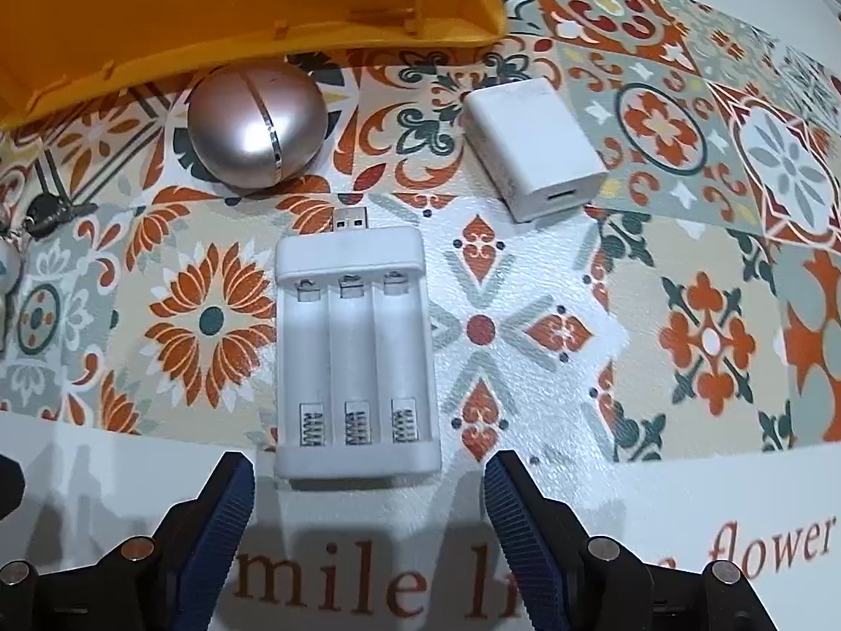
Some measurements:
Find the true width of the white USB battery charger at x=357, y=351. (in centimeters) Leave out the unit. 4.6
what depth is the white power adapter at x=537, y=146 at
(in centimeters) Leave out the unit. 13.1
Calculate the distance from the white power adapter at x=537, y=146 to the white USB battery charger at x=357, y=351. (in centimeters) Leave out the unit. 9.0
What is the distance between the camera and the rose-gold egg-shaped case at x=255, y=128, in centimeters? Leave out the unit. 13.7
